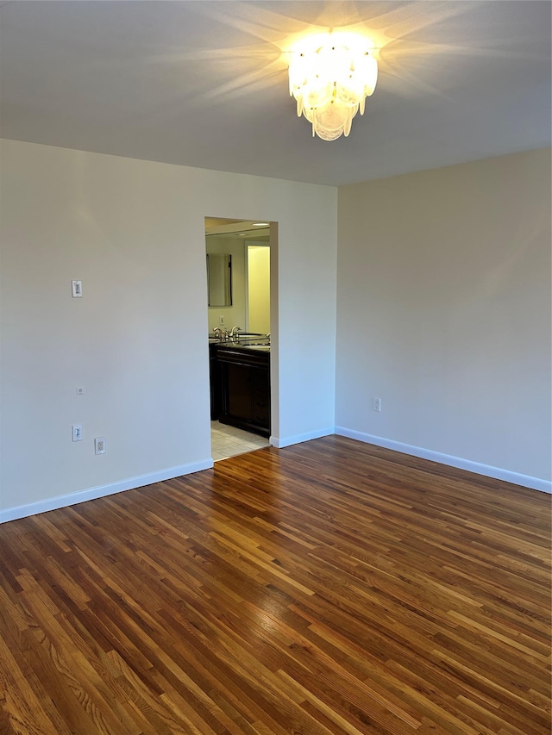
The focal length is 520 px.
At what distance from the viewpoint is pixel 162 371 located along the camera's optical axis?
405cm

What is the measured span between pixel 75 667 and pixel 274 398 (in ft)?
9.98

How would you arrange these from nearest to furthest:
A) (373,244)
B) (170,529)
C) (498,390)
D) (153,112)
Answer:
(153,112) → (170,529) → (498,390) → (373,244)

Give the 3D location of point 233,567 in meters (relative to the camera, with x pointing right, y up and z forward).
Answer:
(-0.23, -1.09, 2.85)

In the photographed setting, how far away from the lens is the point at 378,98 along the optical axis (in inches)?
97.7

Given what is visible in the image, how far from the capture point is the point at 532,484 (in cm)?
390

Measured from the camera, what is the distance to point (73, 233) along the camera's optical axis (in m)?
3.50

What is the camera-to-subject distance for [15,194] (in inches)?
128

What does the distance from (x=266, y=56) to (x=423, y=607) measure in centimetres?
253

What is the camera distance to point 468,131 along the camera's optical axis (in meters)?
3.10

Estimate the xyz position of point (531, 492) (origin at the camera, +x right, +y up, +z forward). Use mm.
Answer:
(1883, -921, 3844)

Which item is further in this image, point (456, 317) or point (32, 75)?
point (456, 317)

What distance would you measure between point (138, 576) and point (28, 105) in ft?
8.07

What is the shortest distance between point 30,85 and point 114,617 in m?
2.44

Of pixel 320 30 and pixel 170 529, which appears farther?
pixel 170 529

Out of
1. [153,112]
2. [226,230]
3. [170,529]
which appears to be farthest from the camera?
[226,230]

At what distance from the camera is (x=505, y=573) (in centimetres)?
279

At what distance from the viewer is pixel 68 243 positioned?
11.4ft

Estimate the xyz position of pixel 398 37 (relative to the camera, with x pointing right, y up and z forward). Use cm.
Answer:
(44, 120, 190)

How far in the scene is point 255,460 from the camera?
15.1 feet

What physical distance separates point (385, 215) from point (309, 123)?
1951 millimetres

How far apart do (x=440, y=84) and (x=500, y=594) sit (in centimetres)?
244

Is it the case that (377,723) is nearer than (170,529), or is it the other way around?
(377,723)
